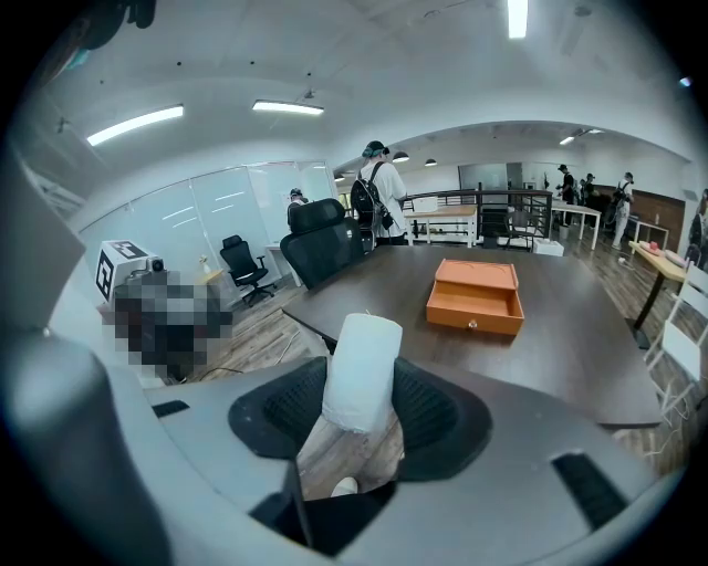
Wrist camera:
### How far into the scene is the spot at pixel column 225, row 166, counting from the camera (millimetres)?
The camera is 2277 mm from the spot at pixel column 225, row 166.

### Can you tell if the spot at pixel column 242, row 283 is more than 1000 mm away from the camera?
Yes

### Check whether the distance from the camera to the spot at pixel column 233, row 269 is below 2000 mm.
No

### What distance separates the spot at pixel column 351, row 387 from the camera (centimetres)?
I'd say 9.8 cm.

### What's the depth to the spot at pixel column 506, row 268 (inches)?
17.7 in or so.

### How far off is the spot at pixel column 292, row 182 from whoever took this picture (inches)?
About 133.2 in from the camera.

